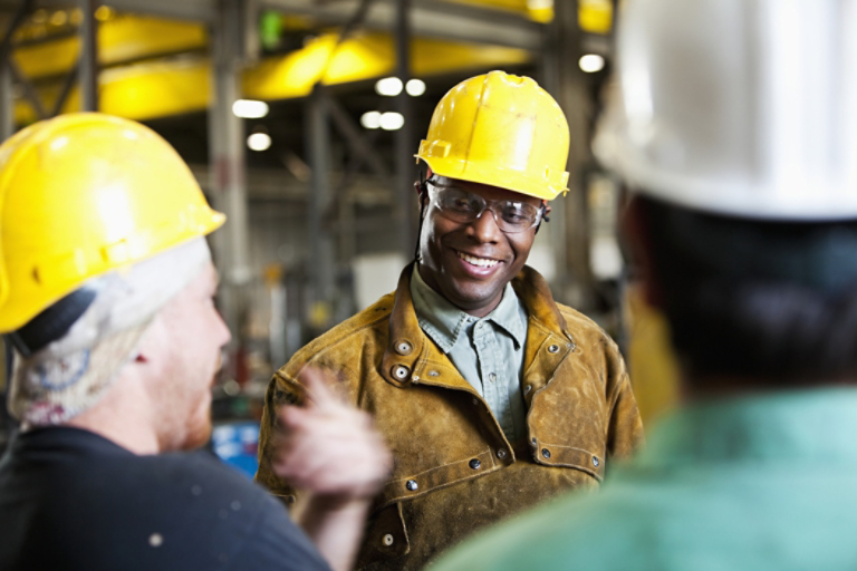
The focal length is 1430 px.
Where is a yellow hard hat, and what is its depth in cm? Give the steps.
Location: (500, 136)
Edges: (432, 117), (567, 154)
Apparent size = sqrt((567 - 432)^2 + (154 - 117)^2) = 140 px
True size ≈ 20.1 cm
Distance = focal length * true size / apparent size = 1430 * 20.1 / 140 = 205.3 cm
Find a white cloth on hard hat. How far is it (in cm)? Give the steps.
Location: (100, 338)
Edges: (18, 418), (201, 238)
Apparent size = sqrt((201 - 18)^2 + (418 - 238)^2) = 257 px
True size ≈ 25.8 cm
Distance = focal length * true size / apparent size = 1430 * 25.8 / 257 = 143.6 cm
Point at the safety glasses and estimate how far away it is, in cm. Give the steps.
Location: (478, 205)
Edges: (429, 195), (540, 221)
Apparent size = sqrt((540 - 429)^2 + (221 - 195)^2) = 114 px
True size ≈ 16.2 cm
Distance = focal length * true size / apparent size = 1430 * 16.2 / 114 = 203.2 cm
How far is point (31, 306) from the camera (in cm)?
142.5
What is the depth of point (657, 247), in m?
1.21
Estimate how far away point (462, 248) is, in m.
1.99
